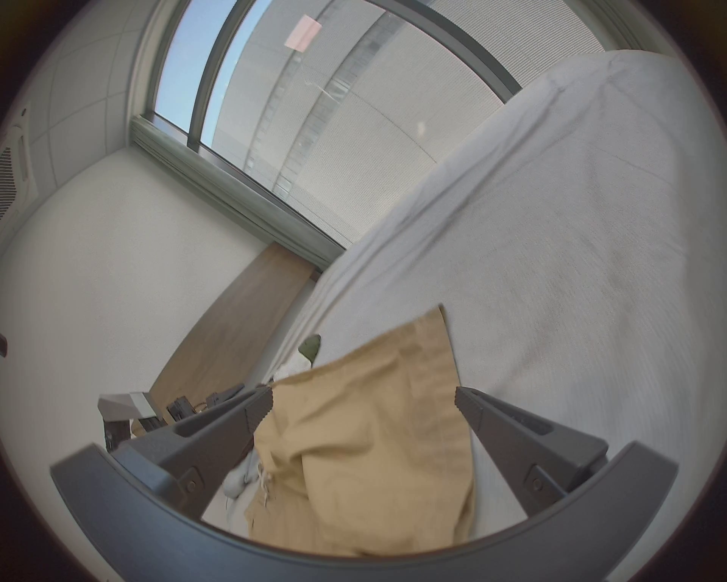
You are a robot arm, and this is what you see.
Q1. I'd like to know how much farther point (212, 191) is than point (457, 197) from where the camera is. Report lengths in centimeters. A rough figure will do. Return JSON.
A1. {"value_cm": 77}

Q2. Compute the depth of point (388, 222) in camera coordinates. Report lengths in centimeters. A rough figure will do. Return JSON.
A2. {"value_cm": 78}

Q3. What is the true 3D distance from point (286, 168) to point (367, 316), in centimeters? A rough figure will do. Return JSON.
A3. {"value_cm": 125}

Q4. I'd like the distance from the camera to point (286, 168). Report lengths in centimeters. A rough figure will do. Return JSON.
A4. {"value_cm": 113}

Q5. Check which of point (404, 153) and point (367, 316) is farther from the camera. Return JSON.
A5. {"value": "point (404, 153)"}

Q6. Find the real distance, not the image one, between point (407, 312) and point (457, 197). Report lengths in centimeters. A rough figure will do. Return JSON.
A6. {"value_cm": 28}

